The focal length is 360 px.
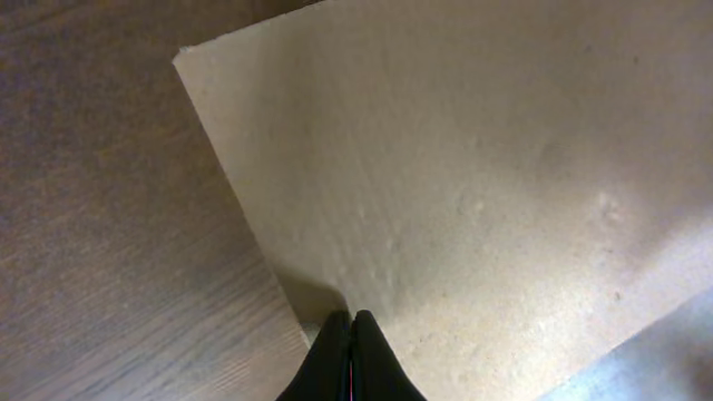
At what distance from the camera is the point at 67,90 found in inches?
6.32

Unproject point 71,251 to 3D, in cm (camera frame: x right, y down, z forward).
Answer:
(-13.4, 2.3, 16.8)

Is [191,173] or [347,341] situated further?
[191,173]

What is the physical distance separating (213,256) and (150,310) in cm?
4.0

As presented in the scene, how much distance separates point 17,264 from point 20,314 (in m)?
0.02

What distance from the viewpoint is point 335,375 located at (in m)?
0.06

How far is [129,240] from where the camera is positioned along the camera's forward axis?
0.17 m

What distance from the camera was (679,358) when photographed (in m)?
0.28

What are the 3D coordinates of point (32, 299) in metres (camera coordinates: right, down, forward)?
(-0.151, 0.045, 0.166)

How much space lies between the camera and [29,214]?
0.16m

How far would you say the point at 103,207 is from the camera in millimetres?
169

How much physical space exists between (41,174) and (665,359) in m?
0.42

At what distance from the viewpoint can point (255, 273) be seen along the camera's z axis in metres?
0.19

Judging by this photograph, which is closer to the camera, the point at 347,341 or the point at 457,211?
the point at 347,341

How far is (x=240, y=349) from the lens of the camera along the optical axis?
0.632 feet

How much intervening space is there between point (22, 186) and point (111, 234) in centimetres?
4.1
